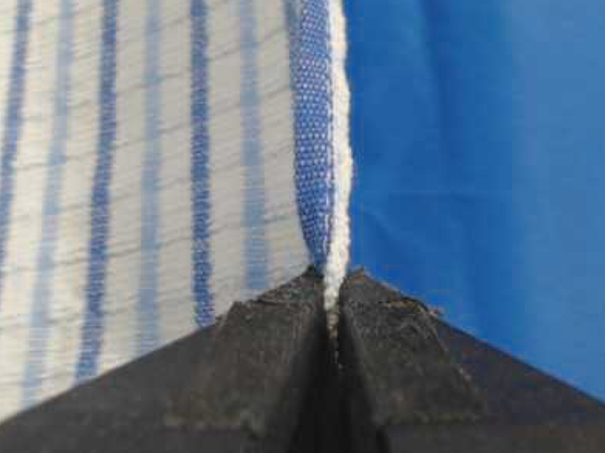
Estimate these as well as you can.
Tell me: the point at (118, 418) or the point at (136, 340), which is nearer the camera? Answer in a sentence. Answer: That's the point at (118, 418).
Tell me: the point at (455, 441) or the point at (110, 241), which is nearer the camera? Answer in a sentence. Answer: That's the point at (455, 441).
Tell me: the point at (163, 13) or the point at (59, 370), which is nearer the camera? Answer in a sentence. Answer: That's the point at (59, 370).
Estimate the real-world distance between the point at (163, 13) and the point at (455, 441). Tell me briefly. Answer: Best guess: 20.9cm.
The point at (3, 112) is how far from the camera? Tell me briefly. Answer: Depth: 26.0cm.
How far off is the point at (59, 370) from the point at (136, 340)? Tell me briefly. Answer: 1.9cm or so.
